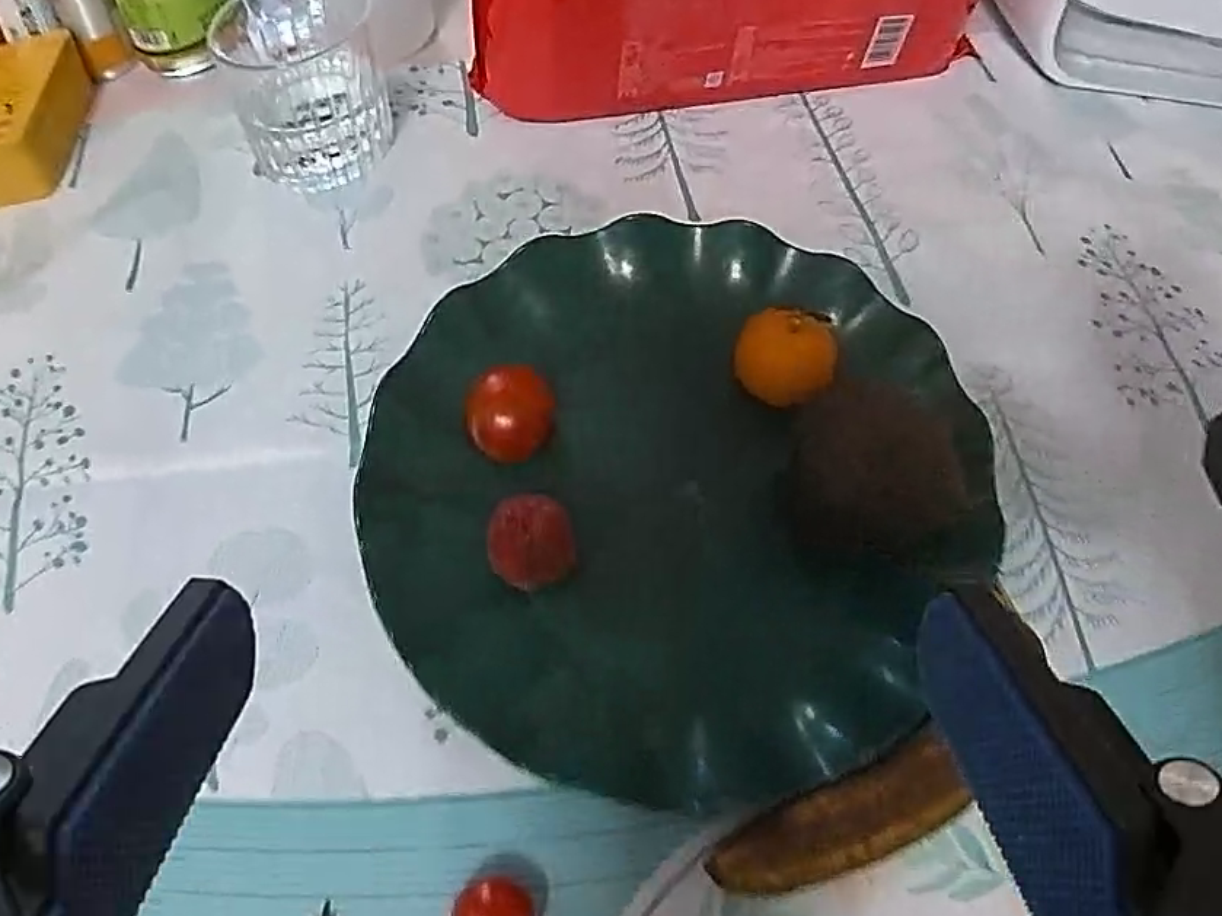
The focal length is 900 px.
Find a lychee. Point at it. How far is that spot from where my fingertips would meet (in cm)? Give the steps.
Where the fingertips would meet: pixel (574, 582), depth ≈ 13.1 cm
Lychee: pixel (532, 539), depth ≈ 30.3 cm
Ahead = object depth − fingertip depth = 30.3 − 13.1 = 17.2 cm
Right of the fingertips ≈ -1.5 cm
Down from the fingertips ≈ 3.1 cm
Straight-line distance = √(ahead² + right² + down²) = √(17.2² + (-1.5)² + 3.1²) = 17.5 cm
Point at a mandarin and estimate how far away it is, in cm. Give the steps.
Pixel: (787, 357)
Opposite edges: (736, 346), (836, 371)
Size in the image = √((836 − 736)² + (371 − 346)²) = 103 px
True size ≈ 4.1 cm
Distance from the camera = focal length × true size ÷ size in the image = 900 × 4.1 ÷ 103 = 35.8 cm
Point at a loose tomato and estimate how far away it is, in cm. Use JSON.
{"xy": [495, 915], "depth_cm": 23.8}
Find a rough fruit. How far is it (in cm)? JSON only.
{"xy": [881, 474], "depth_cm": 28.9}
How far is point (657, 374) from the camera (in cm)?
36.5
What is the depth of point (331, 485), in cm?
34.7
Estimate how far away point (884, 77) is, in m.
0.477
